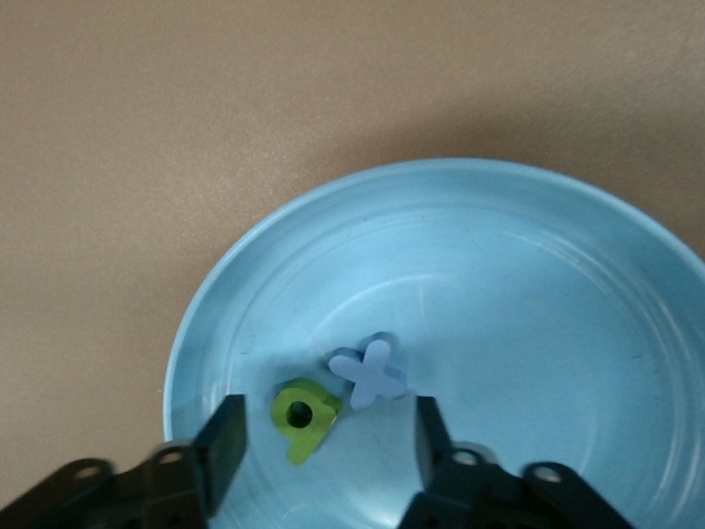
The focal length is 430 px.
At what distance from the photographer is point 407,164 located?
0.123m

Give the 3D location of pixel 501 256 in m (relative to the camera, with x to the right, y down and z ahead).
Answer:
(0.050, -0.004, 0.147)

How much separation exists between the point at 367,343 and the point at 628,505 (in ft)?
0.370

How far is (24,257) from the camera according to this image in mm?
179

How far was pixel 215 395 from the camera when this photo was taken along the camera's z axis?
167 mm

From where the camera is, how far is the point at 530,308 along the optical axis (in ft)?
0.494

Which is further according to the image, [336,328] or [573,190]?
[336,328]

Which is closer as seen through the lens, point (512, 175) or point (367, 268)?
point (512, 175)

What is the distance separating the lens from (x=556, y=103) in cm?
13.9

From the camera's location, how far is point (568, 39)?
0.443 feet

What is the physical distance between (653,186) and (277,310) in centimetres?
13.7

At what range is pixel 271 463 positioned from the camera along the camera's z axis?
17.7 centimetres

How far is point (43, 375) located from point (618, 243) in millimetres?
236

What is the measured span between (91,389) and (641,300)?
0.221 meters

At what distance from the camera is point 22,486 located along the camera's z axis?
20.7cm

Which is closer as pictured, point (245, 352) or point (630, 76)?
point (630, 76)

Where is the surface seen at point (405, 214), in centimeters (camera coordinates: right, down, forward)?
(1.7, -1.8, 14.4)

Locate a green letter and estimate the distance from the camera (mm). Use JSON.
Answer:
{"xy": [303, 416], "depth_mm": 170}
